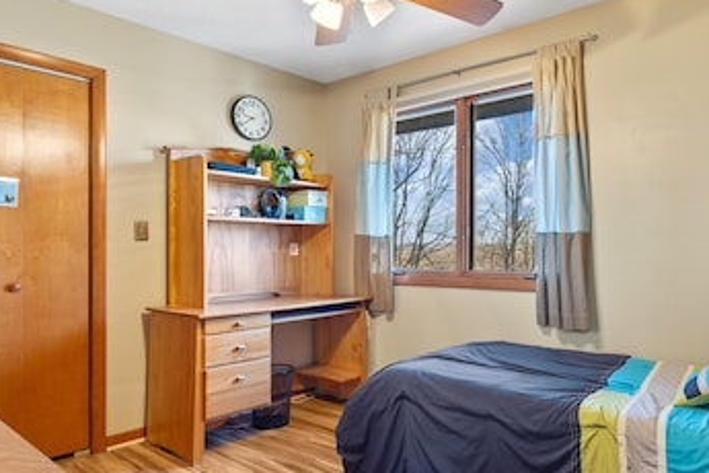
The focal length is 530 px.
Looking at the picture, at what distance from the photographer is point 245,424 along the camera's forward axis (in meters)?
3.51

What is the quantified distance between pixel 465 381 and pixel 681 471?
0.83 metres

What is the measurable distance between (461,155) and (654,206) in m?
1.29

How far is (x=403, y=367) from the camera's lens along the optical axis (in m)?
2.44

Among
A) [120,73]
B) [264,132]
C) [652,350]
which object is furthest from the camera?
[264,132]

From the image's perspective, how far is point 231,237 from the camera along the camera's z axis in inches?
148

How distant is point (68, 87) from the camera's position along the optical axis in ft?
10.1

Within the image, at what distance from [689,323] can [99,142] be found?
10.8 ft

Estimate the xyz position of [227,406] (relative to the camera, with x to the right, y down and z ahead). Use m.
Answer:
(-0.68, 0.93, 3.04)

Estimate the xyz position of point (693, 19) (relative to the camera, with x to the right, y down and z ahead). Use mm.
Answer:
(1698, -1084, 2411)

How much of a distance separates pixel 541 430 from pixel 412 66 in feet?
8.71

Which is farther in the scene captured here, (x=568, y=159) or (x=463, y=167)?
(x=463, y=167)

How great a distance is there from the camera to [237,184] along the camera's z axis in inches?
148

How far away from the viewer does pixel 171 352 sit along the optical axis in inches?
124

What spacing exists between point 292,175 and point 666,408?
9.02 feet

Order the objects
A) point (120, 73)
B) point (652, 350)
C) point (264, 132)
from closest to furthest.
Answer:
point (652, 350) < point (120, 73) < point (264, 132)

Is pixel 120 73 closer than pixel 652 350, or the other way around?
pixel 652 350

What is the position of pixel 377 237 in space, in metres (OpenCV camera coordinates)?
(0.19, 0.00, 3.78)

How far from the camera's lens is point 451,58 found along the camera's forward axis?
3433 mm

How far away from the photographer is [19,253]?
9.62 ft

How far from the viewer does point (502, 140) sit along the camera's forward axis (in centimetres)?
330

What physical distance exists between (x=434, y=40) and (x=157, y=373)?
2652 millimetres
